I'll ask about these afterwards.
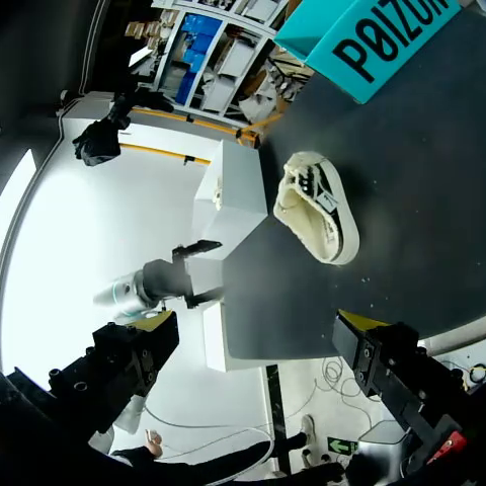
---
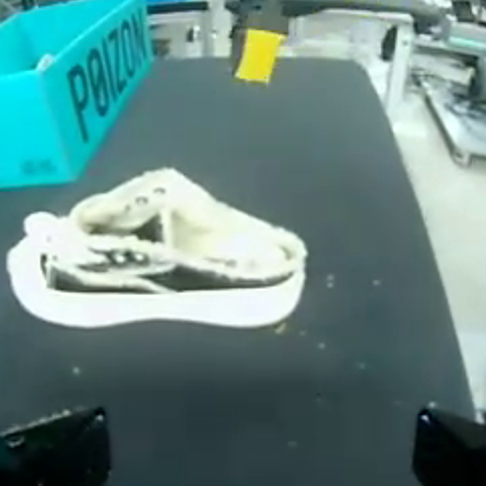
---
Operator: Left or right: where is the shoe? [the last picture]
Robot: left
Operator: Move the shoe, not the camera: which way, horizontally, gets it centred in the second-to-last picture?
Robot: left
